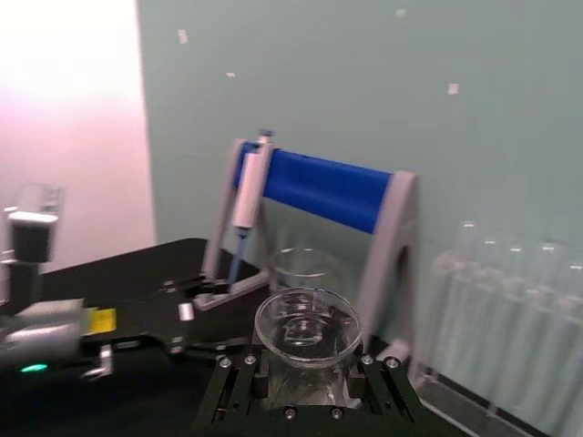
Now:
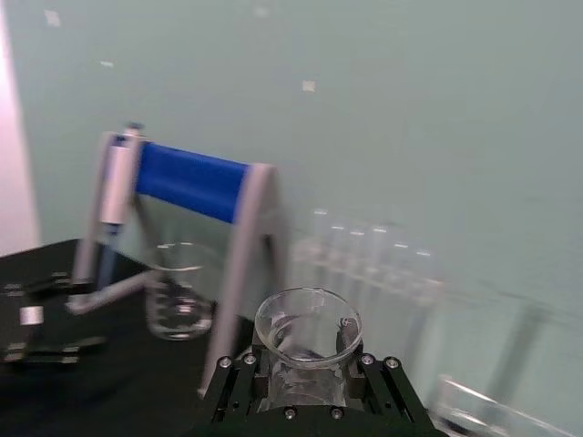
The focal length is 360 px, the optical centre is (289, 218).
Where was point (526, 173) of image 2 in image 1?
out of view
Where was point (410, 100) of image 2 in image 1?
out of view
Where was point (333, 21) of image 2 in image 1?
[491, 17]
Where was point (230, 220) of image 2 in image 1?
[370, 229]
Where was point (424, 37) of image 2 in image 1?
out of view
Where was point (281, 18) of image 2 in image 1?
[425, 19]
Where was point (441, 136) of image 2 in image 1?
out of view
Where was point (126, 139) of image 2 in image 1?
[259, 146]
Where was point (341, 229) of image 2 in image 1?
[493, 244]
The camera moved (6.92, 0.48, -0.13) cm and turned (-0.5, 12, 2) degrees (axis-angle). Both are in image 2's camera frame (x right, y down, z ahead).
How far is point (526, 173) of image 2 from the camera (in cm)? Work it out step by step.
In image 1: out of view, so can't triangulate
Depth ≈ 32.5 cm
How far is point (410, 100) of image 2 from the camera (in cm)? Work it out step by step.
In image 1: out of view, so can't triangulate
Depth ≈ 36.6 cm
